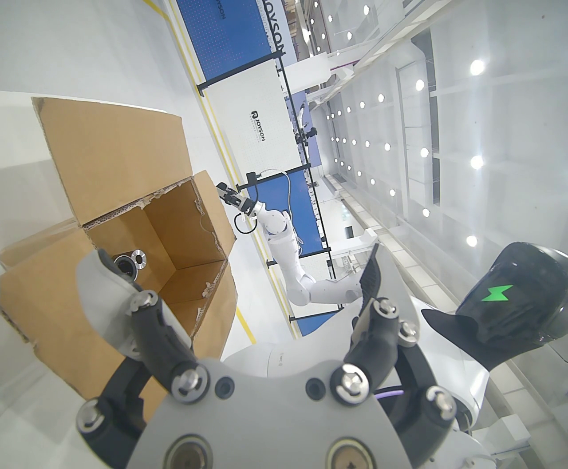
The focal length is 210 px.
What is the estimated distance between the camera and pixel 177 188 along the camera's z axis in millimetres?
483

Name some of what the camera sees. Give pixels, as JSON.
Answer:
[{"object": "black ring", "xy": [125, 265]}]

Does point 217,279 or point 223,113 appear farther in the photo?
point 223,113

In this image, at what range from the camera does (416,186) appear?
5807mm

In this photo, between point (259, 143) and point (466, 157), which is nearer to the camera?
point (259, 143)

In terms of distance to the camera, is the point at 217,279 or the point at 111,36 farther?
the point at 111,36

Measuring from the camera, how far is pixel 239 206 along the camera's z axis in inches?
29.74

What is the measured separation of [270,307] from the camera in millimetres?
3362

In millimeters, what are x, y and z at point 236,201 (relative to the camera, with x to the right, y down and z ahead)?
(-122, -128, 746)

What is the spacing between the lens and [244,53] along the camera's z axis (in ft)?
8.126

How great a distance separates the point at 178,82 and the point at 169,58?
0.830ft

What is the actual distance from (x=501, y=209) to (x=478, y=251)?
1.104 m

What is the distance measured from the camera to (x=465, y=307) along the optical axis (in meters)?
0.444

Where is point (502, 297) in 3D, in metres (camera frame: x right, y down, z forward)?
(0.446, 0.114, 0.376)

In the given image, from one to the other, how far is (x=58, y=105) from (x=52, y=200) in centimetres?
22.1

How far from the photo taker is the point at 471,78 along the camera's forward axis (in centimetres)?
367.8

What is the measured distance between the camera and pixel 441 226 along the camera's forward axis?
5.366 metres

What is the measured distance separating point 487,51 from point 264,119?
14.051ft
